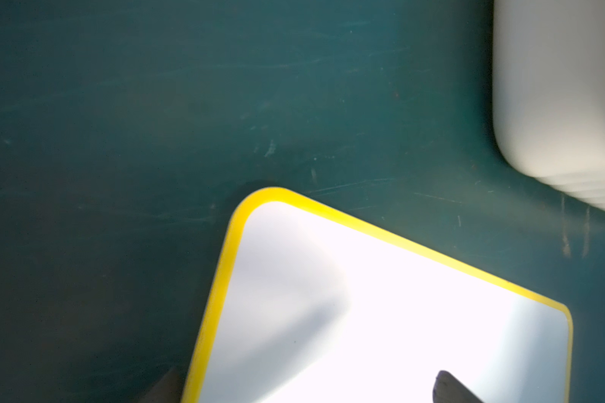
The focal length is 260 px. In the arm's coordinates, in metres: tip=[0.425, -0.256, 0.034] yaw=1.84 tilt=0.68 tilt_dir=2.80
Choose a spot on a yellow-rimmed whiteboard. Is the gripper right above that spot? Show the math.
Yellow-rimmed whiteboard: at (341, 313)
Where the gripper would land: (288, 355)
Error right in the picture ≈ 0.027 m
Error up in the picture ≈ 0.013 m
Picture right, in the arm's axes = (cos(yaw), sin(yaw)) = (cos(1.84), sin(1.84)) = (-0.266, 0.964)
Picture up, in the arm's axes = (-sin(yaw), cos(yaw)) = (-0.964, -0.266)
Move = error right · picture right + error up · picture up = 0.027 · (-0.266, 0.964) + 0.013 · (-0.964, -0.266) = (-0.020, 0.023) m
New position = tip + move = (0.425, -0.256) + (-0.020, 0.023) = (0.405, -0.233) m
Distance to move = √((-0.020)² + 0.023²) = 0.030 m
Lined up (within 0.02 m)? 0.030 ≥ 0.02, so no
